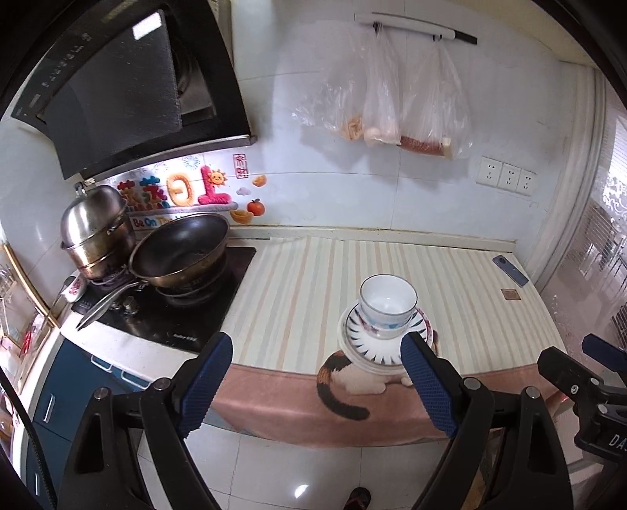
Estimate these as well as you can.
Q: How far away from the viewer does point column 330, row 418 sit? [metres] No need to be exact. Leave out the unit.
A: 0.36
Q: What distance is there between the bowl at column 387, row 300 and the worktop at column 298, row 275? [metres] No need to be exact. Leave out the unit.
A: 0.27
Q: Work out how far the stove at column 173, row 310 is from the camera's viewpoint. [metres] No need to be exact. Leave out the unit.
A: 0.54
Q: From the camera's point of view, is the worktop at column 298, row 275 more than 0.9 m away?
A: No
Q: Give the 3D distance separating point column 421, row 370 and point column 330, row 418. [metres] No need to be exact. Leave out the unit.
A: 0.35
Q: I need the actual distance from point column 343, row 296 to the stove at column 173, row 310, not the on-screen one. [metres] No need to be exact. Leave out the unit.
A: 0.44
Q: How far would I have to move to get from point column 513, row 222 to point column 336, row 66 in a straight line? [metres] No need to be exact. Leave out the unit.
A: 0.75
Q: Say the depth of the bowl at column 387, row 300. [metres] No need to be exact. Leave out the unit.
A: 0.44
